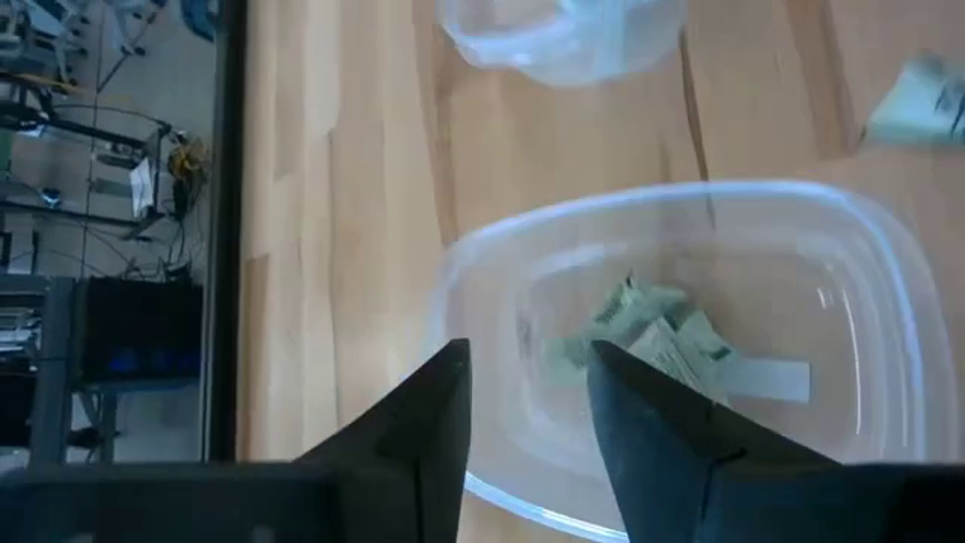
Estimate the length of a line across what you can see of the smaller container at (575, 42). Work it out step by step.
Actual span ≈ 8.4 cm
Edges: (456, 42), (676, 42)
Span in pixels = 676 − 456 = 220 px
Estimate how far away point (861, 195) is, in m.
0.143
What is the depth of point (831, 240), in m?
0.146
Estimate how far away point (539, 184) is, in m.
0.217
